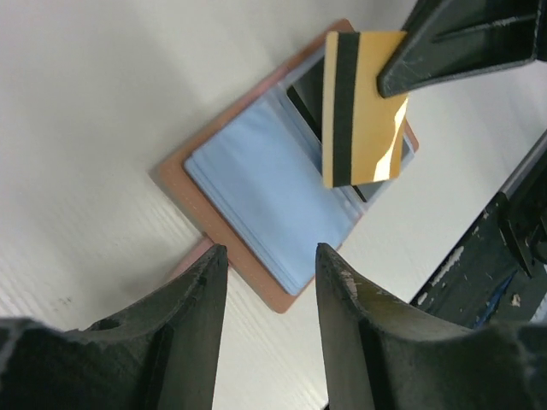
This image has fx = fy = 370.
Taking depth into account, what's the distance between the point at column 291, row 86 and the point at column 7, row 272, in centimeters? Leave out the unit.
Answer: 16
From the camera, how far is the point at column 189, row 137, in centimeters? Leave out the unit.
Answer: 19
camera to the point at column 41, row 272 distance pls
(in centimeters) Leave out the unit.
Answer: 15
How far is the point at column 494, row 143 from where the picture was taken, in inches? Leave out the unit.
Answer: 13
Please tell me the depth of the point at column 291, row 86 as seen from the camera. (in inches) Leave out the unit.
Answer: 8
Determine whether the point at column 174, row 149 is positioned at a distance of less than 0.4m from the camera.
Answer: yes
